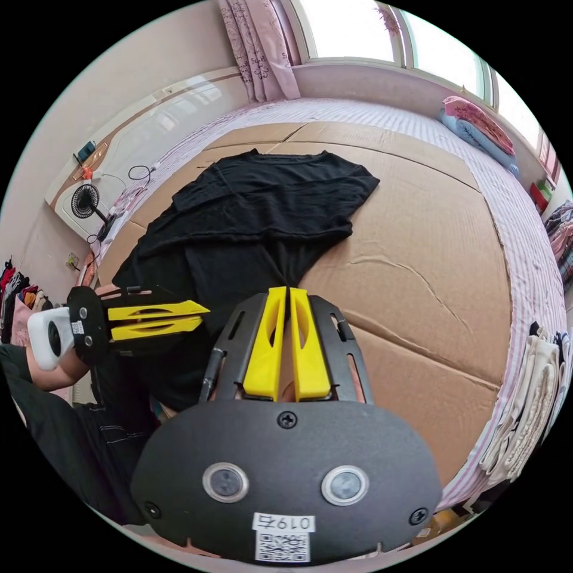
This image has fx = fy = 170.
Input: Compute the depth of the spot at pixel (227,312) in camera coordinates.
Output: 0.277 meters
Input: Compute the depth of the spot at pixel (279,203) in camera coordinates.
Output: 0.370 meters
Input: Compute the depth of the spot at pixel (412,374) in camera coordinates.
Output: 0.192 meters
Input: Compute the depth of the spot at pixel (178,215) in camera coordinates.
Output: 0.446 meters
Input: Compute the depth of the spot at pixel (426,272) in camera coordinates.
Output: 0.245 meters
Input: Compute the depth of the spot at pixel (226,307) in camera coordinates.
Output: 0.283 meters
